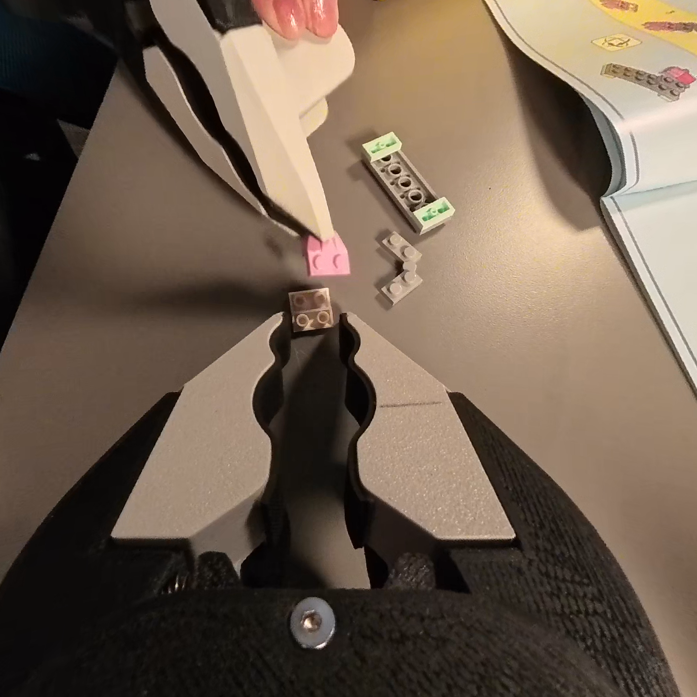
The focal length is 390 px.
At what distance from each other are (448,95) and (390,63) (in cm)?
3.5

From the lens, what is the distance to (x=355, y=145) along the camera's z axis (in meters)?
0.18

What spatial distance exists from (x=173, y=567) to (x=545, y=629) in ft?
0.18

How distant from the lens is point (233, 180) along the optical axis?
0.480ft

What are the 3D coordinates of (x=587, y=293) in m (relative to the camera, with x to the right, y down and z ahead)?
(0.097, -0.023, 0.169)

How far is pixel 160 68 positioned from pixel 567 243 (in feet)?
0.58

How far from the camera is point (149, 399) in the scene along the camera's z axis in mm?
140

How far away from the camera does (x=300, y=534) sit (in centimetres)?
13.1

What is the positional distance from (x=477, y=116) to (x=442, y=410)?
6.60 inches

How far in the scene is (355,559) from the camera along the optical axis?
5.12 inches

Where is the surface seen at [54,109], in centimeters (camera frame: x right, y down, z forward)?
(-24.6, -19.9, 30.6)

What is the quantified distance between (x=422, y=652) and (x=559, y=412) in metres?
0.12

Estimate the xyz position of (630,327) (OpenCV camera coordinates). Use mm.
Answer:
(111, -8, 165)

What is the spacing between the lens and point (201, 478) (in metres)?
0.07

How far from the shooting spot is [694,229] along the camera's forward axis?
0.18 metres

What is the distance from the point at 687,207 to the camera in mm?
183

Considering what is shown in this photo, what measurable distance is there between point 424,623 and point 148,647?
0.114 ft

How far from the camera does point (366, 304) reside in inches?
6.28
